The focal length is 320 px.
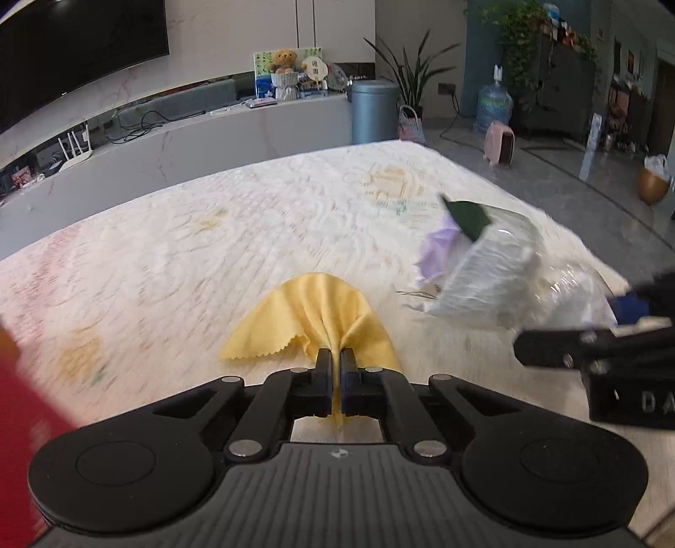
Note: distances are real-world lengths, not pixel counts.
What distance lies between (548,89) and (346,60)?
1.675 meters

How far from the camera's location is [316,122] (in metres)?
1.482

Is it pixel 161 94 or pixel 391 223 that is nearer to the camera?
pixel 391 223

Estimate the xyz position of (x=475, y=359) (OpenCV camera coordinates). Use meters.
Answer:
(0.081, 0.047, 0.170)

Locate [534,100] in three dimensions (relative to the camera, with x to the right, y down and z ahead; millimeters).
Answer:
(1531, -1405, 1795)

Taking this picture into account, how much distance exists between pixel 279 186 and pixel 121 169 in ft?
4.507

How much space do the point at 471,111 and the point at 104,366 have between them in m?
2.622

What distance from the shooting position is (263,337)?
16.3 cm

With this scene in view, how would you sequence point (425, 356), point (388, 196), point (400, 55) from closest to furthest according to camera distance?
point (425, 356) < point (388, 196) < point (400, 55)

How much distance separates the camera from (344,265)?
238 millimetres

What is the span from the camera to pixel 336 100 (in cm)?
144.1

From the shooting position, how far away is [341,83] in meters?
1.533

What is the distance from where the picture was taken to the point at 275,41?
131.5cm

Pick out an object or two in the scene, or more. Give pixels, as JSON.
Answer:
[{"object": "white lace-covered bench", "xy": [210, 252]}]

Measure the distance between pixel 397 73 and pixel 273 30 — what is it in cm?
79.0

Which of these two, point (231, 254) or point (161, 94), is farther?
point (161, 94)

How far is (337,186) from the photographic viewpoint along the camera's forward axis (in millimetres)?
340

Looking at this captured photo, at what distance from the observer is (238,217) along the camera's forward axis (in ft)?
0.974
